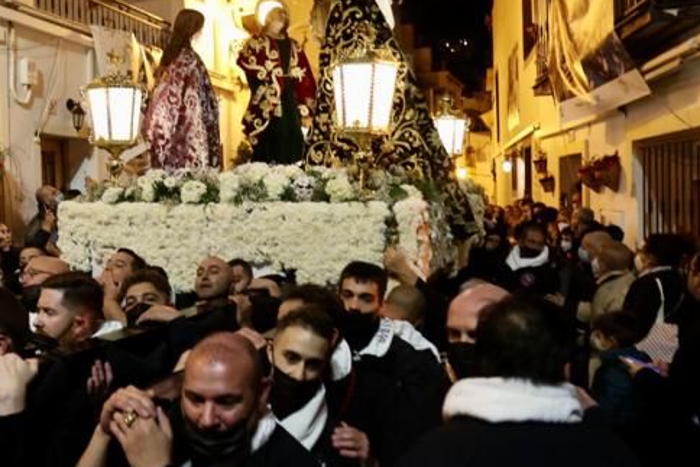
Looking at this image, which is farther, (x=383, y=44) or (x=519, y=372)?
(x=383, y=44)

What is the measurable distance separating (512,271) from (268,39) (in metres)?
3.48

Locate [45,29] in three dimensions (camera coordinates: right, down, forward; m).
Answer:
(-5.16, -3.47, 12.47)

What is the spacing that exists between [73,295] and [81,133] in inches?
435

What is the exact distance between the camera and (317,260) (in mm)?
5861

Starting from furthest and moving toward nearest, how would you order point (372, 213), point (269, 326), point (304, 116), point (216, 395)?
point (304, 116), point (372, 213), point (269, 326), point (216, 395)

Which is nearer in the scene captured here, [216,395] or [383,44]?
[216,395]

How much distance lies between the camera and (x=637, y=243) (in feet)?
36.2

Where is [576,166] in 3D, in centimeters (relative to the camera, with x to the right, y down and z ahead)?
(398, -121, 1495)

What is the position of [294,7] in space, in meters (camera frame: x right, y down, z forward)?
(-1.03, -3.97, 13.64)

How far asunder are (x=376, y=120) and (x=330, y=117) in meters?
2.26

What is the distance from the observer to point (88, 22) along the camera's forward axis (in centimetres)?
1487

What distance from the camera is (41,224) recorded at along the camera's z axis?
8663 mm

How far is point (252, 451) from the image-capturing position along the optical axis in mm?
2295

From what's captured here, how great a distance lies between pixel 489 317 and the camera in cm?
226

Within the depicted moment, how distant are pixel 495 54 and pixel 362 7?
22373mm

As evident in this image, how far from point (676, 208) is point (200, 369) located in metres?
8.80

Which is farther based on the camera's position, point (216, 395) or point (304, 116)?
point (304, 116)

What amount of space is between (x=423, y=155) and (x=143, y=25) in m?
12.4

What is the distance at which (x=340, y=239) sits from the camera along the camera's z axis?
5724 millimetres

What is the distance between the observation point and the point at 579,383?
6887 millimetres

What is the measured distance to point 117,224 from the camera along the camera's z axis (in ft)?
20.6

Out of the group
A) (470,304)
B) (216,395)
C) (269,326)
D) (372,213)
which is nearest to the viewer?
(216,395)
